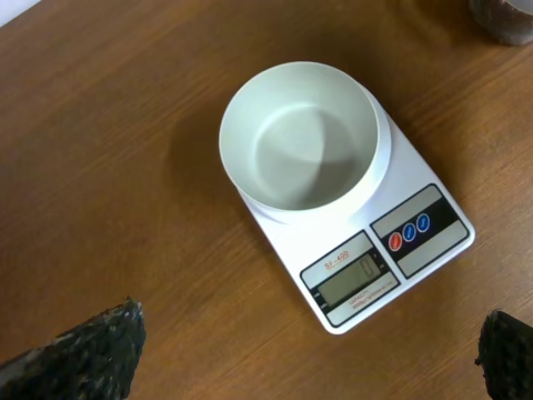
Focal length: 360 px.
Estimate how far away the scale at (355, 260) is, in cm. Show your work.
Real size ≈ 15.2 cm
Edge pixels: (288, 270), (435, 174)
Size in the image = √((435 - 288)² + (270 - 174)²) = 176 px
Distance from the camera = focal length · real size / size in the image = 360 · 15.2 / 176 = 31.1 cm
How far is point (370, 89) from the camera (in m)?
0.36
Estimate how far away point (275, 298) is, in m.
0.32
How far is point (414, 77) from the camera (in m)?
0.36
